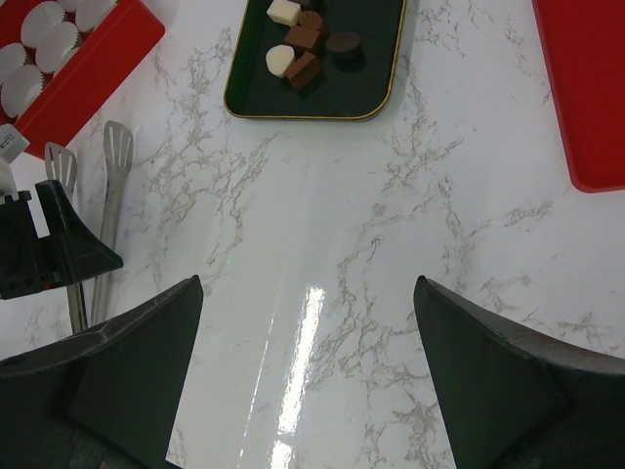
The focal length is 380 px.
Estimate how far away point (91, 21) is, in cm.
51.1
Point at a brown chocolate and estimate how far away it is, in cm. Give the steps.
Position in the image: (307, 67)
Edges: (290, 82), (317, 59)
Size in the image = √((317 − 290)² + (82 − 59)²) = 35 px
Physical size ≈ 3.7 cm
Distance = focal length × physical size ÷ size in the image = 380 × 3.7 ÷ 35 = 40.2 cm
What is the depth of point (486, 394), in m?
0.09
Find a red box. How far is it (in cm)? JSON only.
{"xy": [113, 49], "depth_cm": 47.1}
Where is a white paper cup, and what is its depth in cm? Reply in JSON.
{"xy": [44, 17], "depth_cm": 54.3}
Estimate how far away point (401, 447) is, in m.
0.30
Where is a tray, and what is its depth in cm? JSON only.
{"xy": [353, 90], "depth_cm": 38.7}
